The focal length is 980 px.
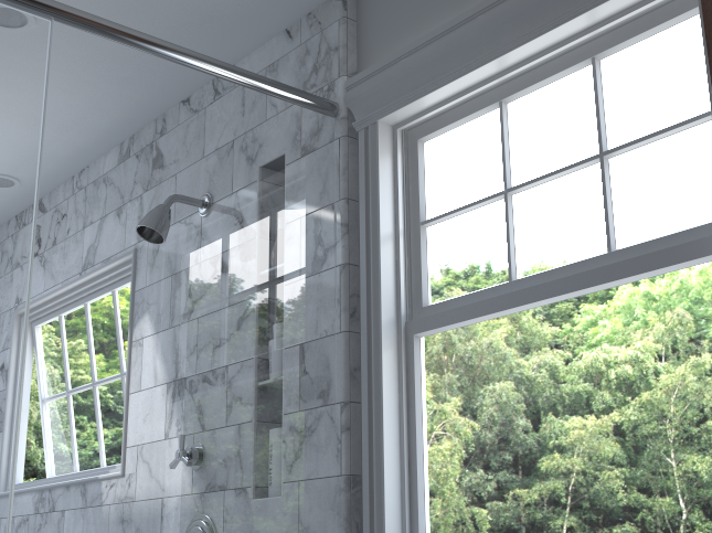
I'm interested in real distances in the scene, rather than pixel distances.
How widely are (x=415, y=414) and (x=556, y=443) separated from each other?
12259 millimetres

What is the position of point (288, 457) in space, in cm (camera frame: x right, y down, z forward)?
(-36, 103, 528)

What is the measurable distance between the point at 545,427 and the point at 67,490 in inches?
383

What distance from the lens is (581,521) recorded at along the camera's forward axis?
13306 mm

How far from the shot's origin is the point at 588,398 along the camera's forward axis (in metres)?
14.0

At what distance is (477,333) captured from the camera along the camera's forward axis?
14904mm

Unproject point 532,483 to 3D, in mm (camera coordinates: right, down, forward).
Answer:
(2510, 3091, 13755)

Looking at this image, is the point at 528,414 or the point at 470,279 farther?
the point at 470,279

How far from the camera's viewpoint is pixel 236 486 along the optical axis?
16.9 ft

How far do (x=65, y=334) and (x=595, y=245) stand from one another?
408 inches

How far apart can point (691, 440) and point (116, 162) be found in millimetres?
9531

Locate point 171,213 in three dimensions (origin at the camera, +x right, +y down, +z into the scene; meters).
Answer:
(-1.17, -0.34, 6.31)

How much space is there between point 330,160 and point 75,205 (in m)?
1.71

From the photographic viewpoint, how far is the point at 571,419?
13.9 m

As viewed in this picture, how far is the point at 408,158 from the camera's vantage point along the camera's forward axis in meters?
2.34

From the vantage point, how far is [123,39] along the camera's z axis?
6.80 feet

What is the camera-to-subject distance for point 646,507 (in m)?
13.1

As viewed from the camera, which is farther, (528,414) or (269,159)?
(528,414)

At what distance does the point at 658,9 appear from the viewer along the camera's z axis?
1.84m

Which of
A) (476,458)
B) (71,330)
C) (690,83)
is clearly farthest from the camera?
(476,458)

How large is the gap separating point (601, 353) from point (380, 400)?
12.6m

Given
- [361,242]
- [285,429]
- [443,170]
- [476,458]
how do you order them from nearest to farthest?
[361,242]
[443,170]
[285,429]
[476,458]

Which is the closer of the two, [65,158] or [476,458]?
[65,158]
